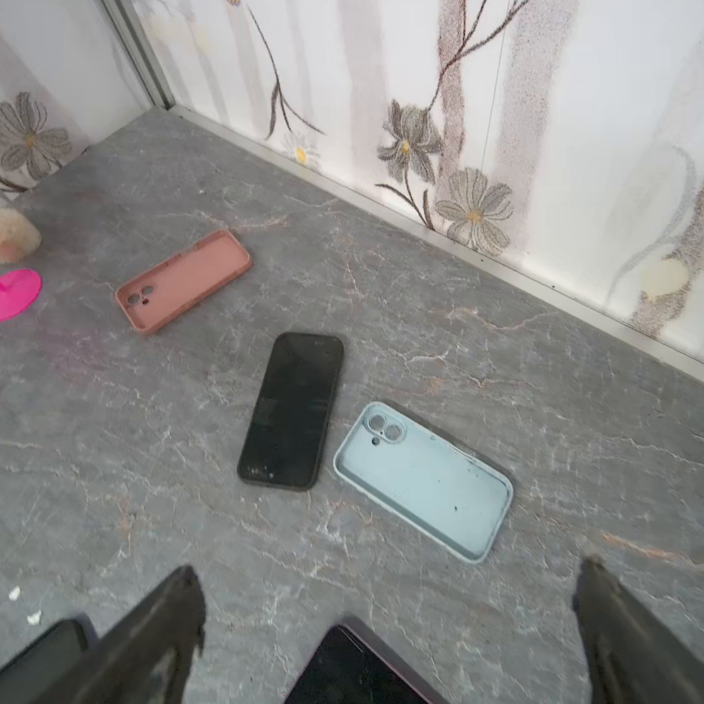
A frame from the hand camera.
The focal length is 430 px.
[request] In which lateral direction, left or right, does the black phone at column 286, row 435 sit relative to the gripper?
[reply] left
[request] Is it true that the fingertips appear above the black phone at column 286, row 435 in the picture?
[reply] no
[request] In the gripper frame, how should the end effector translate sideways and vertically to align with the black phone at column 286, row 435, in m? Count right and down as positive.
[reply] [-0.087, 0.162]
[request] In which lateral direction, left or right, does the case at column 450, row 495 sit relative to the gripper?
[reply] right
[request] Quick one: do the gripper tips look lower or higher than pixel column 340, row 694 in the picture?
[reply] higher
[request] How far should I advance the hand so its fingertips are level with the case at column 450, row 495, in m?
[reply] 0.214
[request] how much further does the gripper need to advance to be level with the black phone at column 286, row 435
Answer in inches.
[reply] 10.4
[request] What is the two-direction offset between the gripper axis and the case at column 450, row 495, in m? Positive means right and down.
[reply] [0.061, 0.186]
